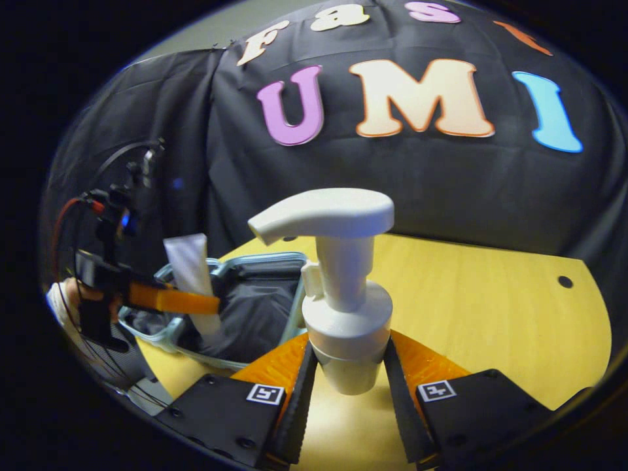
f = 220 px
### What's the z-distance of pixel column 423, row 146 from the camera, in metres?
0.425 m

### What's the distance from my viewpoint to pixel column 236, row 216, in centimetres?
91.7 cm

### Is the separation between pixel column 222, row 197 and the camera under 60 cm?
no

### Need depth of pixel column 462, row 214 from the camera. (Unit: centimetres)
44.1 cm

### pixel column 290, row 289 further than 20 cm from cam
yes

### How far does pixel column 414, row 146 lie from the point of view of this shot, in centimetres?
43.9 cm

